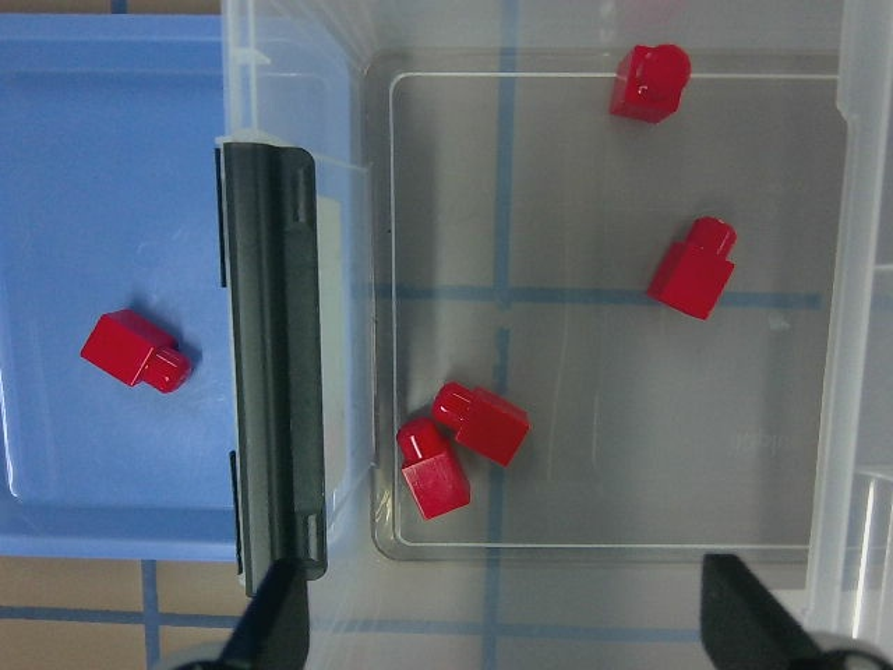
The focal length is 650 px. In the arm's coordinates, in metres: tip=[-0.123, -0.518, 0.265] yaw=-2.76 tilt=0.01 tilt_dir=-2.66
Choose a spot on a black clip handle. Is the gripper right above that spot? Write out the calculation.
Black clip handle: pixel (275, 349)
Where the gripper would land: (470, 386)
Error right in the image ~ -0.079 m
Error up in the image ~ 0.043 m
Image right, in the arm's axes = (cos(yaw), sin(yaw)) = (cos(-2.76), sin(-2.76)) = (-0.928, -0.372)
Image up, in the arm's axes = (-sin(yaw), cos(yaw)) = (0.372, -0.928)
Move = error right * image right + error up * image up = -0.079 * (-0.928, -0.372) + 0.043 * (0.372, -0.928) = (0.089, -0.011) m
Target = tip + move = (-0.123, -0.518) + (0.089, -0.011) = (-0.034, -0.529) m
Length of the move = sqrt(0.089**2 + (-0.011)**2) = 0.090 m
Lined up (within 0.02 m)? 0.090 >= 0.02, so no
